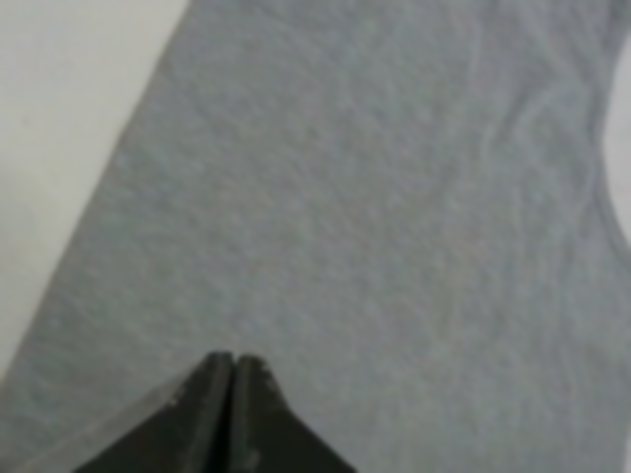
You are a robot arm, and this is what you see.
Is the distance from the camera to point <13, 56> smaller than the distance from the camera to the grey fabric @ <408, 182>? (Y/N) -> Y
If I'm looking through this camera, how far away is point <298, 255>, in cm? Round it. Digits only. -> 34
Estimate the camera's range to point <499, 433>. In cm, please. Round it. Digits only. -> 39
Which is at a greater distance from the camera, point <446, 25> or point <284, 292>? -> point <446, 25>
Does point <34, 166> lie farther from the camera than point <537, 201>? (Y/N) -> N
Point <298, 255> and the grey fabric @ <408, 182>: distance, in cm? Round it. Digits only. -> 9
